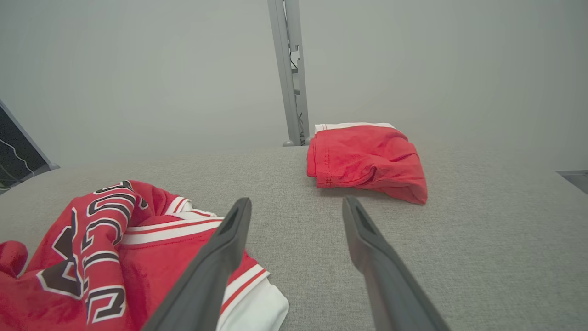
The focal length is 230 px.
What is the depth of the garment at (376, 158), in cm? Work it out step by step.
True size ≈ 14.0 cm
Opposite edges: (308, 148), (421, 166)
Size in pixels = sqrt((421 - 308)^2 + (166 - 148)^2) = 114 px
Depth = focal length * true size / size in pixels = 230 * 14.0 / 114 = 28.2 cm
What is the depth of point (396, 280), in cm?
6.5
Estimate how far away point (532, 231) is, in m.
0.216
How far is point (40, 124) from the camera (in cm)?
75.8
